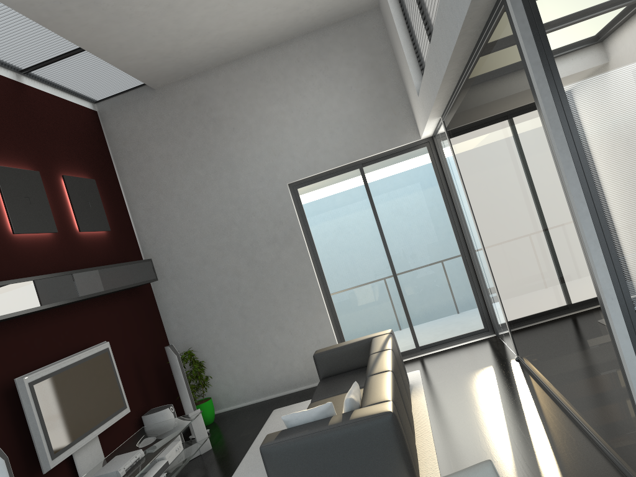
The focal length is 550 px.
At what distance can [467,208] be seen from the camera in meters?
6.17

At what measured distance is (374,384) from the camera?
163 inches

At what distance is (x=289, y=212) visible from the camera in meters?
7.37

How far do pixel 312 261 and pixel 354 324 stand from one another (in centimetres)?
103

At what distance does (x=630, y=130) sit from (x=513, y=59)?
26.1 inches

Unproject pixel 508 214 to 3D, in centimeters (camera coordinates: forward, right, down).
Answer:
(410, 142, -18)

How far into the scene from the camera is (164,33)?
6.01m

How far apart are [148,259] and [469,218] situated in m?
4.04

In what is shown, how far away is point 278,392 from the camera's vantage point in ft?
24.5

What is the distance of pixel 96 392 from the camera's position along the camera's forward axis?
5.38m

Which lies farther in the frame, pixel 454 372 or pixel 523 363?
pixel 454 372

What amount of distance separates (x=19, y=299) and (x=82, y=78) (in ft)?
10.8

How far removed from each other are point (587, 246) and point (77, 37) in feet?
16.8

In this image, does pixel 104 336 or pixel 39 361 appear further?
pixel 104 336

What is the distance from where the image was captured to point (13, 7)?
4683 millimetres

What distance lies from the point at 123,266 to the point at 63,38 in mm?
2533

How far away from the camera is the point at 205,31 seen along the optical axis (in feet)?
20.6

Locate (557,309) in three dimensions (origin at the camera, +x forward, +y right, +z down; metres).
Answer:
(3.54, 1.54, 0.46)

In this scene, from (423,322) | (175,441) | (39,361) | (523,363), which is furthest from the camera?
(423,322)

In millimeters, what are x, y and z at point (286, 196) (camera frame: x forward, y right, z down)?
(7369, -420, -561)

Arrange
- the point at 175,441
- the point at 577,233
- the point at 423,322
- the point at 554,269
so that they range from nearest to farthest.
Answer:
the point at 577,233 → the point at 554,269 → the point at 175,441 → the point at 423,322

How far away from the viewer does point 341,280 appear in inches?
292

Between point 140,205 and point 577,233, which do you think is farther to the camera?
point 140,205
